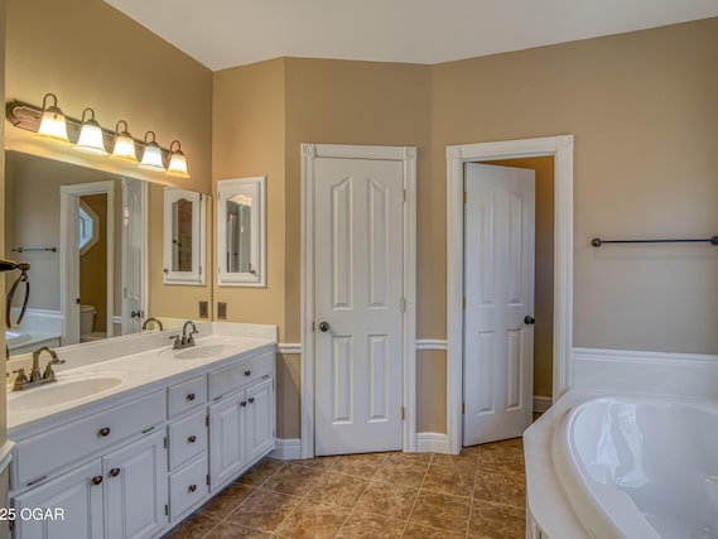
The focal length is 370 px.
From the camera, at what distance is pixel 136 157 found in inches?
84.6

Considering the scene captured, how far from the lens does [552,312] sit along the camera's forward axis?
3.05 metres

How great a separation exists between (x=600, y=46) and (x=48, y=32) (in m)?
2.86

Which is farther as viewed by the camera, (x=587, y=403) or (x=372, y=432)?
(x=372, y=432)

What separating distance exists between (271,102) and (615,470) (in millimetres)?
2820

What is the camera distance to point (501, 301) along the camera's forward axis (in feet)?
8.54

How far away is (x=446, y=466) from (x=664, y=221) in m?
1.92

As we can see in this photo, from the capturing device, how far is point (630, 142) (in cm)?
201

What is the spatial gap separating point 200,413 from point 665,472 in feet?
7.38

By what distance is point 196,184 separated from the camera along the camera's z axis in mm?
2544

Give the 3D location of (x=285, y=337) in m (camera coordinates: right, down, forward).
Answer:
(-0.48, 0.45, 2.44)

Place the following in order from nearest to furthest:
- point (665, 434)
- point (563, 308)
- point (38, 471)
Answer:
point (38, 471)
point (665, 434)
point (563, 308)

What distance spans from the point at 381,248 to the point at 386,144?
0.70 metres

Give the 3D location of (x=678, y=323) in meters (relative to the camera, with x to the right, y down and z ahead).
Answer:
(1.76, 0.30, 1.94)

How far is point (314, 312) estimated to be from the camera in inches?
95.7

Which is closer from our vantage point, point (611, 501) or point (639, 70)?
point (611, 501)

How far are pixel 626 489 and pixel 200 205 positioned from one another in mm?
2885

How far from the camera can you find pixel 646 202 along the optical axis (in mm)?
1980

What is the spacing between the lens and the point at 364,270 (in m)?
2.44

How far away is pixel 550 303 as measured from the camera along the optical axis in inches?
120

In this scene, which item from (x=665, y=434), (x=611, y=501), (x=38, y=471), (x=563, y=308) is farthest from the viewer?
(x=563, y=308)

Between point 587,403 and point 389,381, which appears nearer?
point 587,403

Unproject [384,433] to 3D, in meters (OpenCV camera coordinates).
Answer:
(0.18, 1.11, 2.48)
